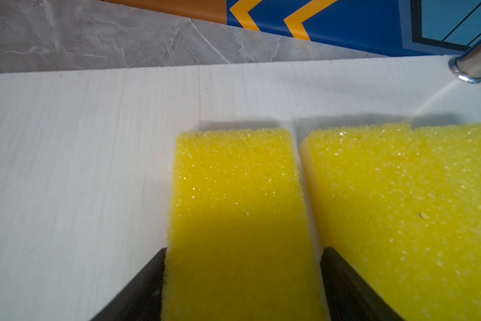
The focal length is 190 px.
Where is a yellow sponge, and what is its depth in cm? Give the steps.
Location: (242, 273)
Endpoints: (169, 226), (308, 225)
Size in the image = √((308 − 169)² + (226 − 225)²) = 139 px
Real size ≈ 6.4 cm
Distance from the camera = focal length × real size / size in the image = 190 × 6.4 / 139 = 8.7 cm
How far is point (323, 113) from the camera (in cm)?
14.6
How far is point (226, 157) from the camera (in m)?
0.102
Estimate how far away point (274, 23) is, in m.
0.294
